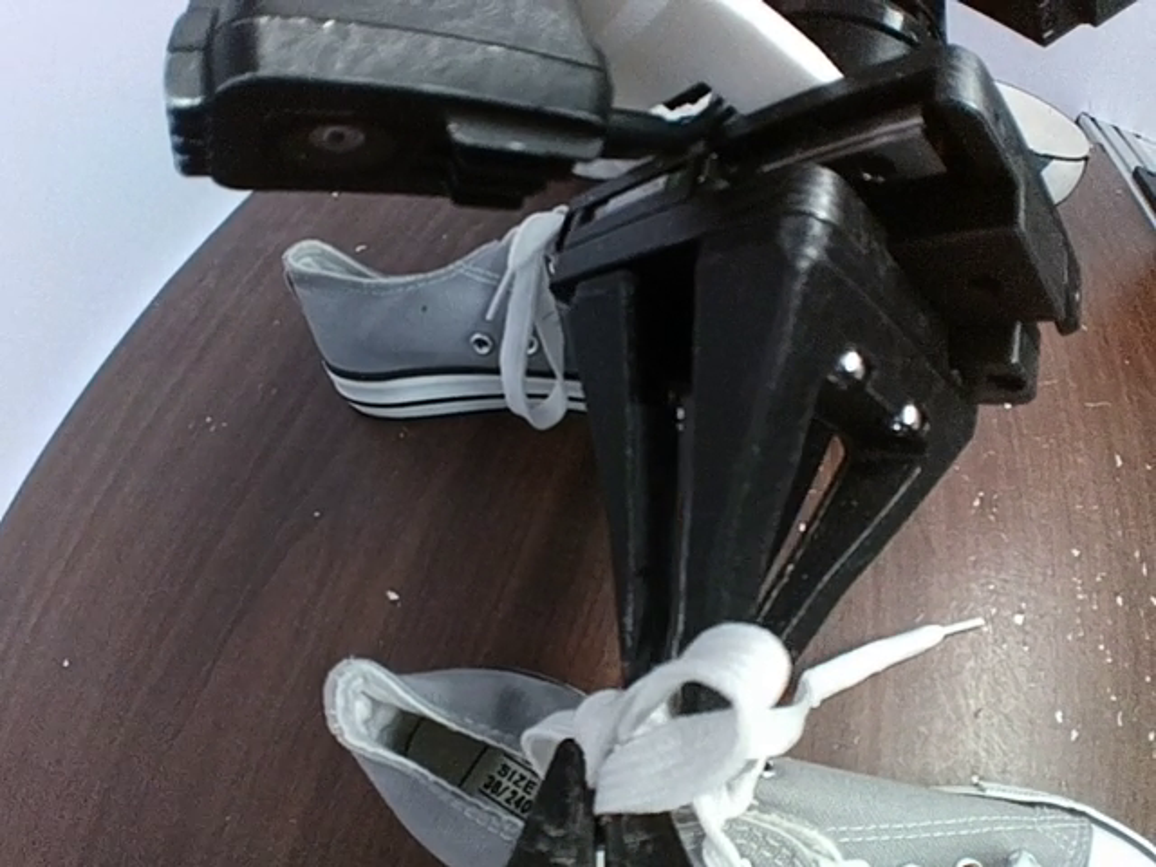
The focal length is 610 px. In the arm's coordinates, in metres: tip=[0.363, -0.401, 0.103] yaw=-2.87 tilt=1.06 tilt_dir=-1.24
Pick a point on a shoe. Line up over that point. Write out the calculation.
Shoe: pixel (466, 802)
Going straight down, the gripper lands at: (630, 798)
Gap right in the picture ~ -0.032 m
Gap up in the picture ~ -0.006 m
Picture right, in the arm's axes = (cos(yaw), sin(yaw)) = (cos(-2.87), sin(-2.87)) = (-0.963, -0.268)
Picture up, in the arm's axes = (-sin(yaw), cos(yaw)) = (0.268, -0.963)
Move = gap right * picture right + gap up * picture up = -0.032 * (-0.963, -0.268) + (-0.006) * (0.268, -0.963) = (0.029, 0.014) m
Target = tip + move = (0.363, -0.401) + (0.029, 0.014) = (0.392, -0.387) m
Length of the move = sqrt(0.029**2 + 0.014**2) = 0.032 m
Lined up before the move (within 0.02 m)? 0.032 >= 0.02, so no
